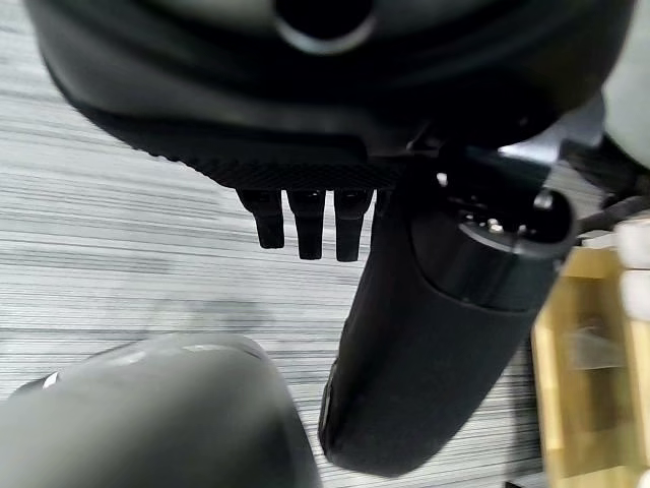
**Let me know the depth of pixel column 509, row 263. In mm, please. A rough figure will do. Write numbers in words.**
forty-seven millimetres

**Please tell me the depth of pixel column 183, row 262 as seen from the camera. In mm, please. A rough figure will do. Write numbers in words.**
five hundred eight millimetres

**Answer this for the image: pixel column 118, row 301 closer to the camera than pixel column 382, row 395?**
no

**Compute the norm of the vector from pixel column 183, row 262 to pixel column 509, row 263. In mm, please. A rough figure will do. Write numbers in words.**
five hundred forty-one millimetres

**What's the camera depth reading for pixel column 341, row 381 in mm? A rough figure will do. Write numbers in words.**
seventy-five millimetres

